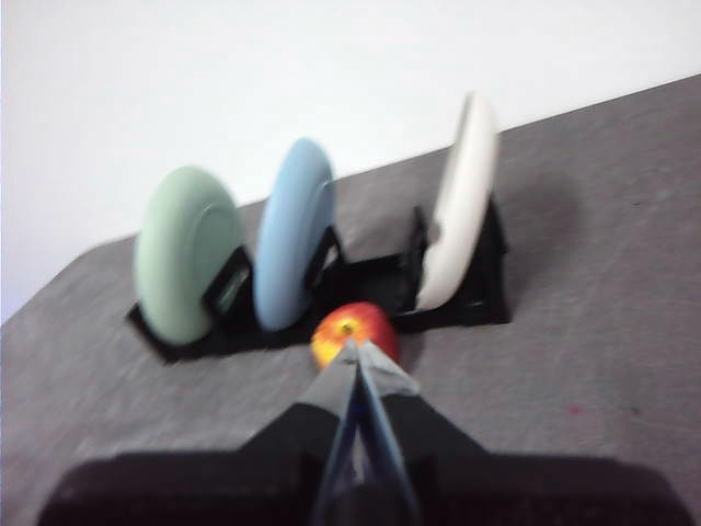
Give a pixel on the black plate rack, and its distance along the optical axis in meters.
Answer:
[482,297], 0.435 meters

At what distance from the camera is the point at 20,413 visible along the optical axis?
61.7cm

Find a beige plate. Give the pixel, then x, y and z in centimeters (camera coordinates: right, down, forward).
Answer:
[460,214], at (7.2, -3.3, 34.9)

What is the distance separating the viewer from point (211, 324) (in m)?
0.54

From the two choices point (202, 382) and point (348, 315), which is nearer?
point (348, 315)

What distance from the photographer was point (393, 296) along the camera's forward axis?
1.693 ft

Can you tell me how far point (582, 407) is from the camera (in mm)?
342

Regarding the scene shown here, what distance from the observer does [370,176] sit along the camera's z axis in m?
0.81

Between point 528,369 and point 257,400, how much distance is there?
0.25 m

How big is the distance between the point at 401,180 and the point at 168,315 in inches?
16.09

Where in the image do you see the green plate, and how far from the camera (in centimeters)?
(187, 252), 47.7 centimeters

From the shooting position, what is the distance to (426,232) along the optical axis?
0.53 metres

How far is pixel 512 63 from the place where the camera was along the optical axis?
70.2 cm

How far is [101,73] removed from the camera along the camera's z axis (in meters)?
0.83

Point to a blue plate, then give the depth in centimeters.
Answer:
(294,247), 41.8 centimeters

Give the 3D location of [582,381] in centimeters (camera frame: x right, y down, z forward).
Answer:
(16.1, 8.7, 35.8)

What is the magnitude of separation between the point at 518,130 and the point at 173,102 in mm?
564

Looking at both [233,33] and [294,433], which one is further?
[233,33]

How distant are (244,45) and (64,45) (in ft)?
1.03

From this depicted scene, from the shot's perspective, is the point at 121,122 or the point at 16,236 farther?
the point at 16,236

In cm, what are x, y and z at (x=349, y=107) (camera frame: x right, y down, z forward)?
(-1.5, -24.4, 78.7)
